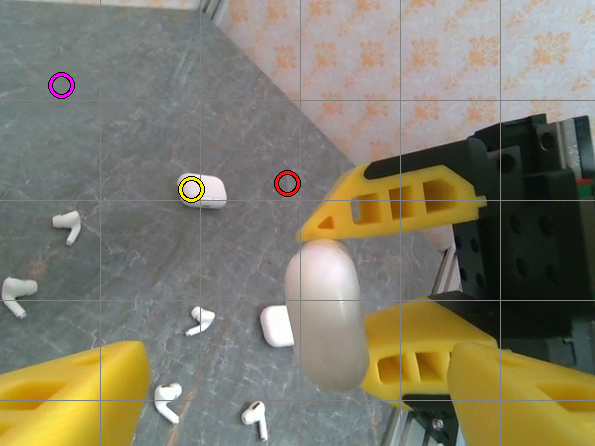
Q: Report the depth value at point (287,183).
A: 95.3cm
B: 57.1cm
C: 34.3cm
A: B
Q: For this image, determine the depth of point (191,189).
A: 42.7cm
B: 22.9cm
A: A
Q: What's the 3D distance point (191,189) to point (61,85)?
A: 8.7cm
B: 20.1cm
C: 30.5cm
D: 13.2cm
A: B
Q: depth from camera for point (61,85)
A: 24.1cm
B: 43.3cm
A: B
